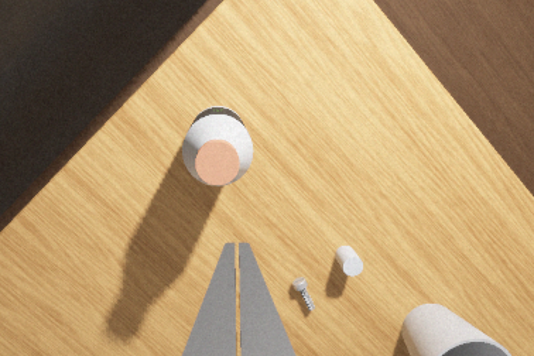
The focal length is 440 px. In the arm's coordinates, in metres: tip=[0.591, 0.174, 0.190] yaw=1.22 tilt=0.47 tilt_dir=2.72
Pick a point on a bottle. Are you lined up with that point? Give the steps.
Bottle: pixel (218, 151)
Going straight down, the gripper lands at: (226, 150)
Gap right in the picture: about -0.006 m
Gap up in the picture: about -0.001 m
Picture right, in the arm's axes = (cos(yaw), sin(yaw)) = (cos(1.22), sin(1.22)) = (0.344, 0.939)
Picture up, in the arm's axes = (-sin(yaw), cos(yaw)) = (-0.939, 0.344)
Move = gap right * picture right + gap up * picture up = -0.006 * (0.344, 0.939) + (-0.001) * (-0.939, 0.344) = (-0.001, -0.006) m
New position = tip + move = (0.591, 0.174) + (-0.001, -0.006) = (0.590, 0.168) m
Length of the move = sqrt((-0.001)^2 + (-0.006)^2) = 0.006 m
Lined up (within 0.02 m)? 0.006 < 0.02, so yes
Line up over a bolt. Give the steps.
Bolt: pixel (301, 287)
Going straight down, the gripper lands at: (226, 150)
Gap right in the picture: about 0.079 m
Gap up in the picture: about -0.175 m
Picture right, in the arm's axes = (cos(yaw), sin(yaw)) = (cos(1.22), sin(1.22)) = (0.344, 0.939)
Picture up, in the arm's axes = (-sin(yaw), cos(yaw)) = (-0.939, 0.344)
Move = gap right * picture right + gap up * picture up = 0.079 * (0.344, 0.939) + (-0.175) * (-0.939, 0.344) = (0.192, 0.014) m
New position = tip + move = (0.591, 0.174) + (0.192, 0.014) = (0.783, 0.188) m
Length of the move = sqrt(0.192^2 + 0.014^2) = 0.193 m
Already lined up (within 0.02 m)? 0.193 >= 0.02, so no
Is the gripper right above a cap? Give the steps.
Cap: pixel (349, 260)
Going straight down, the gripper lands at: (226, 150)
Gap right in the picture: about 0.124 m
Gap up in the picture: about -0.138 m
Picture right, in the arm's axes = (cos(yaw), sin(yaw)) = (cos(1.22), sin(1.22)) = (0.344, 0.939)
Picture up, in the arm's axes = (-sin(yaw), cos(yaw)) = (-0.939, 0.344)
Move = gap right * picture right + gap up * picture up = 0.124 * (0.344, 0.939) + (-0.138) * (-0.939, 0.344) = (0.172, 0.069) m
New position = tip + move = (0.591, 0.174) + (0.172, 0.069) = (0.763, 0.243) m
Length of the move = sqrt(0.172^2 + 0.069^2) = 0.185 m
Lined up (within 0.02 m)? 0.185 >= 0.02, so no
